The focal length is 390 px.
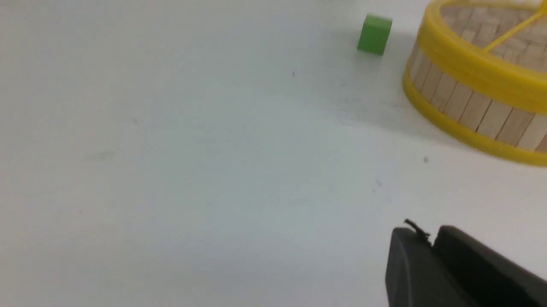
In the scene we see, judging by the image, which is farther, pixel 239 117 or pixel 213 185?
pixel 239 117

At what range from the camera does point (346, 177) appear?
1.041ft

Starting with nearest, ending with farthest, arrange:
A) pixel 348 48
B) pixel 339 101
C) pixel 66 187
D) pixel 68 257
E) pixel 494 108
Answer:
pixel 68 257, pixel 66 187, pixel 494 108, pixel 339 101, pixel 348 48

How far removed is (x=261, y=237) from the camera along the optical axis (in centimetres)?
26.3

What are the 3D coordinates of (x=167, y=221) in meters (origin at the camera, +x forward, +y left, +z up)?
(0.263, 0.073, -0.043)

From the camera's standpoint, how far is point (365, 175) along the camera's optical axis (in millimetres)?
322

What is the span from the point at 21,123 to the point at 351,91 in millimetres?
311

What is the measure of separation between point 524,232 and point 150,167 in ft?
0.954

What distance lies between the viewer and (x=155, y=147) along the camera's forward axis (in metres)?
0.315

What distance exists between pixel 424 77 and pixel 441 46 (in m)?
0.040

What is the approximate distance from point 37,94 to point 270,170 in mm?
223

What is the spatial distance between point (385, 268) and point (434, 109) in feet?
0.654

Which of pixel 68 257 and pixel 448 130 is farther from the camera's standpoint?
pixel 448 130

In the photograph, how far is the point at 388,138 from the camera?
365 millimetres

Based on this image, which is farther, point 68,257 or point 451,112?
point 451,112

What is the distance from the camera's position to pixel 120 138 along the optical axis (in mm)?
318

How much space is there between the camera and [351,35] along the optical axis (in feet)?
1.754

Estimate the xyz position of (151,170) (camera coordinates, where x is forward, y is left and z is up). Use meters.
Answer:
(0.296, 0.095, -0.010)

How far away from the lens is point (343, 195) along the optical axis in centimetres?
30.2

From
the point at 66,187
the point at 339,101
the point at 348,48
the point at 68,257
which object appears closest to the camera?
the point at 68,257

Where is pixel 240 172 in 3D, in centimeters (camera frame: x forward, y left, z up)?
(30.5, 2.8, -1.2)

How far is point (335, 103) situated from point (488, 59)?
0.140 meters

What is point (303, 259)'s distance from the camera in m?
0.254
